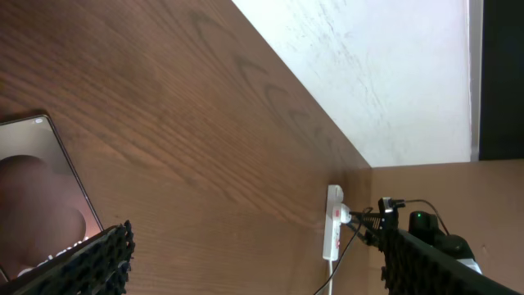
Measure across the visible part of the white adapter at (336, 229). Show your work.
Physical size: about 20.3 cm
Edge pixels: (334, 260), (340, 186)
Apparent size = sqrt((340 - 334)^2 + (260 - 186)^2) = 74 px
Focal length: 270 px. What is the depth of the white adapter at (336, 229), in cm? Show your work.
Depth = focal length * physical size / apparent size = 270 * 20.3 / 74 = 74.1 cm
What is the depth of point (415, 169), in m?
1.073
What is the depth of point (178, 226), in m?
0.368
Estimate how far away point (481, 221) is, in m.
0.873
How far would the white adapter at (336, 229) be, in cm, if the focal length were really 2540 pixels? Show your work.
Depth = focal length * physical size / apparent size = 2540 * 20.3 / 74 = 696.8 cm
